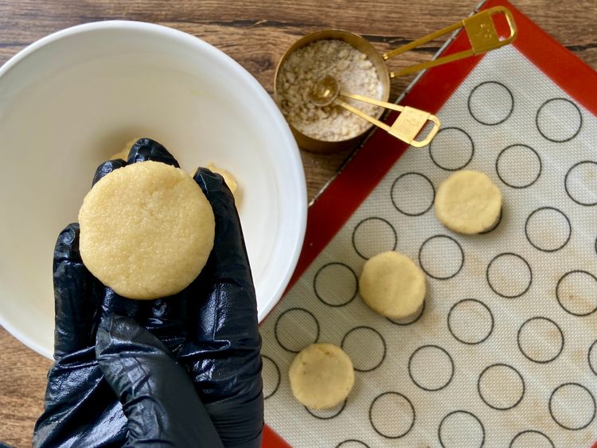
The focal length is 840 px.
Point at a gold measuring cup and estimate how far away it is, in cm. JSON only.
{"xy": [472, 28], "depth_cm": 57.5}
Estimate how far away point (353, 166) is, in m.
0.622
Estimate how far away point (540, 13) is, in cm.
62.2
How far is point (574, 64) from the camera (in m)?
0.620
